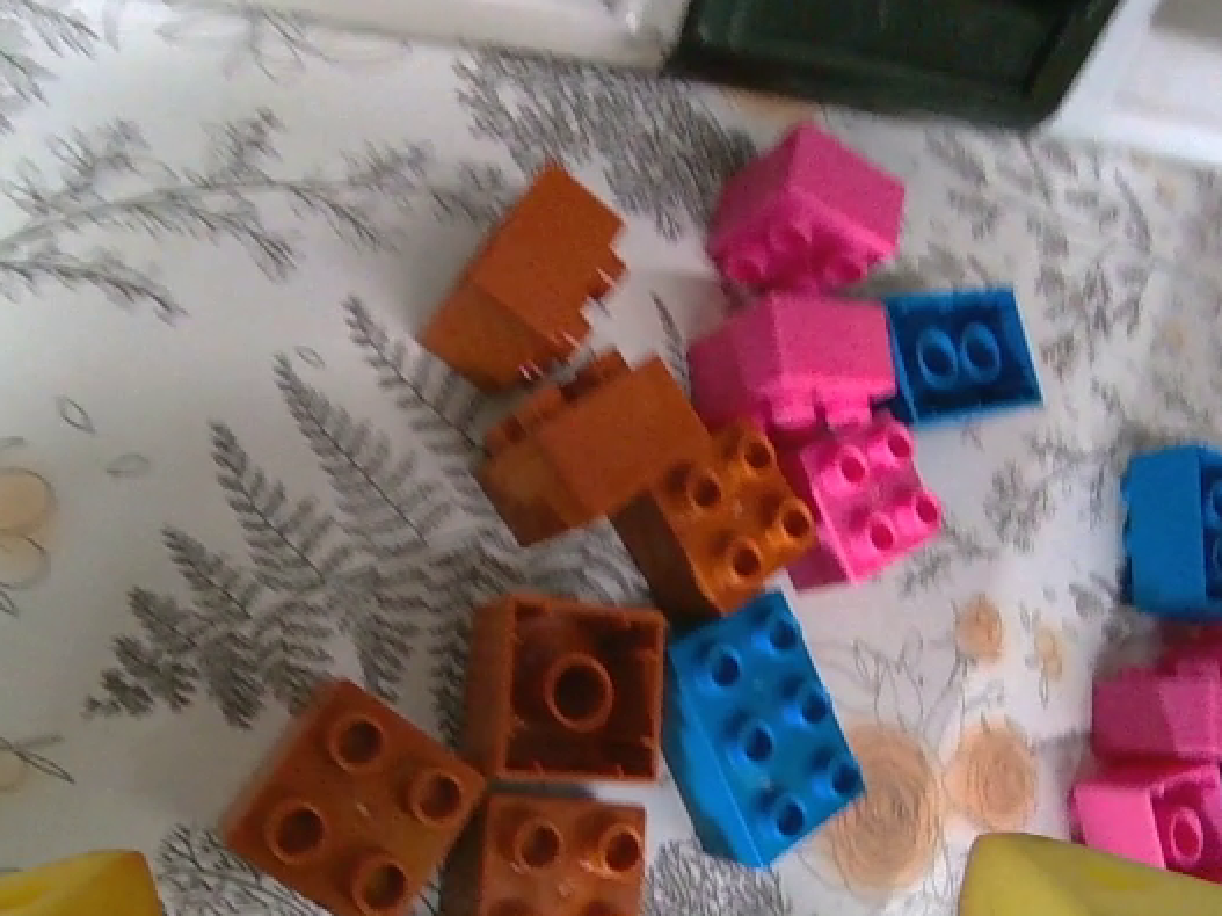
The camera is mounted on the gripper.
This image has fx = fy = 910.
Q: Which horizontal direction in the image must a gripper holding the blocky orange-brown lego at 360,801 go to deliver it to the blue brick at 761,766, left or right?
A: right
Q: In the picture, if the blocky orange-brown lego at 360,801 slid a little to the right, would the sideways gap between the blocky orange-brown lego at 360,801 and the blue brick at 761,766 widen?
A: no
